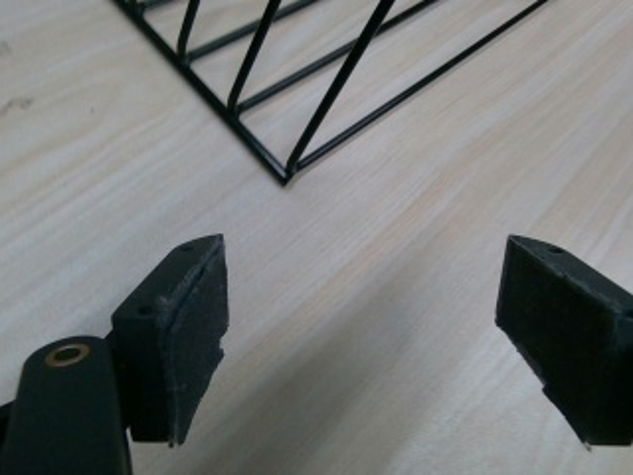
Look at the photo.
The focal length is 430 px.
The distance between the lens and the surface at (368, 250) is 15.1 cm.
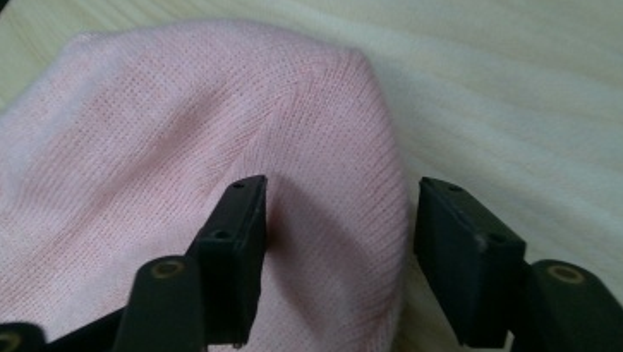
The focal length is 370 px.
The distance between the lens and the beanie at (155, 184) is 11.8 cm.
